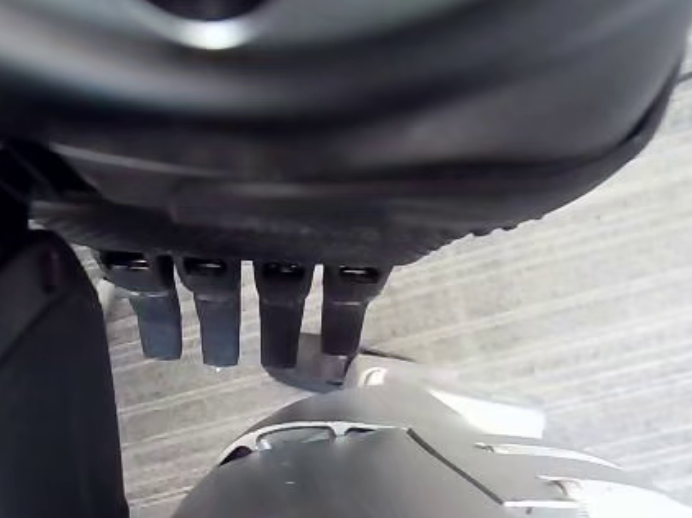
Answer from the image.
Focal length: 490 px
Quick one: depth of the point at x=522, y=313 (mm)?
Approximately 643 millimetres.
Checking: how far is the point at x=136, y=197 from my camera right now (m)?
About 0.063 metres from the camera.
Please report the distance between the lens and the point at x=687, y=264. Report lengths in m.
0.643 metres from the camera.
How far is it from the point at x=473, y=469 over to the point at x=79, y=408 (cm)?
About 9.3 centimetres apart.
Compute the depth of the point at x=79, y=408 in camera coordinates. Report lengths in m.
Roughly 0.057 metres from the viewpoint.
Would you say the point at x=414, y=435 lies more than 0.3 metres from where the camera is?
nope
